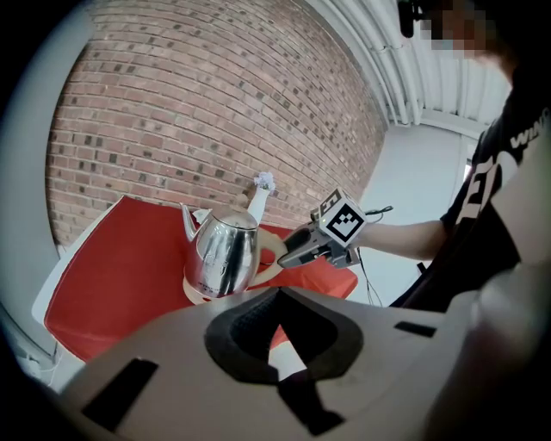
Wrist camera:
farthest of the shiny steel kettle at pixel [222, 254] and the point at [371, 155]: the point at [371, 155]
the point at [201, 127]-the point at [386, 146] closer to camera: the point at [201, 127]
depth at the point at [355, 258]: 266 mm
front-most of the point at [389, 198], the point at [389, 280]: the point at [389, 280]
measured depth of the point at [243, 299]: 79 mm
